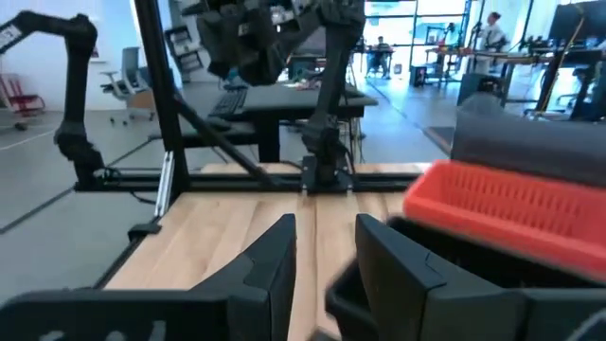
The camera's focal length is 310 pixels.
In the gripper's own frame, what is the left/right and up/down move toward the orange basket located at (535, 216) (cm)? right 23.3; down 9.8
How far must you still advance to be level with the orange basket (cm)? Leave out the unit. 18.6
